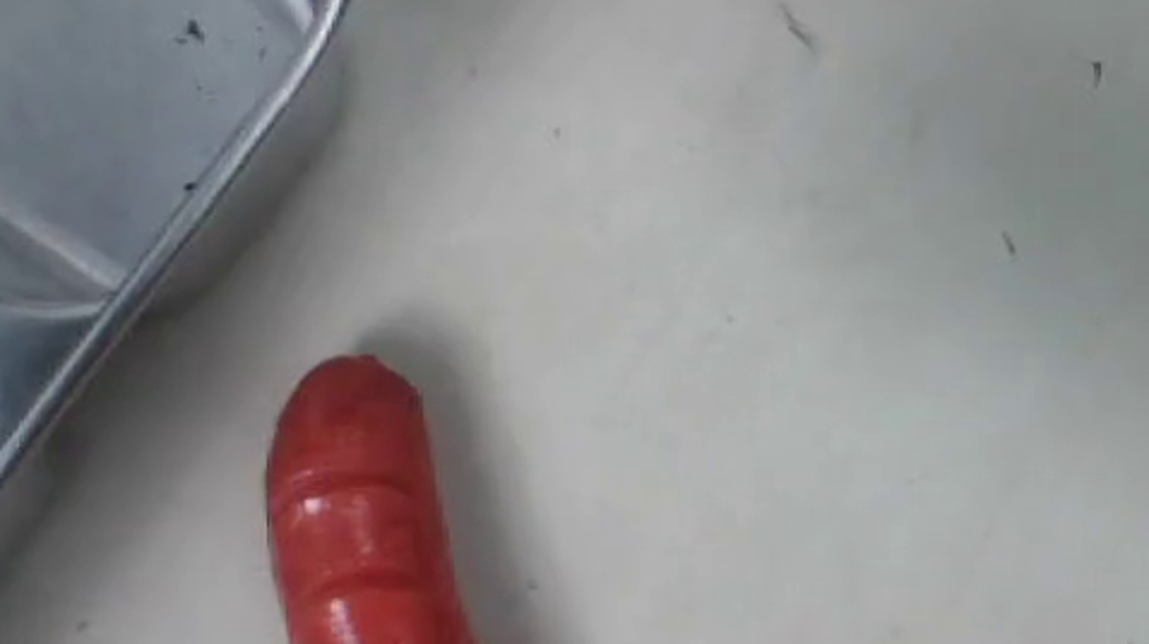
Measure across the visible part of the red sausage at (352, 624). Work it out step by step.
Actual size ≈ 2.6 cm
Edge pixels: (292, 641), (456, 596)
Size in the image = √((456 - 292)² + (641 - 596)²) = 170 px
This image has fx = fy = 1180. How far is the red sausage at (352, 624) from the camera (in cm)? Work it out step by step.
Depth = focal length · actual size / size in the image = 1180 · 2.6 / 170 = 18.0 cm
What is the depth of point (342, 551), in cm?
18.5
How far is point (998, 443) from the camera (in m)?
0.227
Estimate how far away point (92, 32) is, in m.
0.208
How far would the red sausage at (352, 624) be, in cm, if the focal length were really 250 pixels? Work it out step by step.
Depth = focal length · actual size / size in the image = 250 · 2.6 / 170 = 3.8 cm
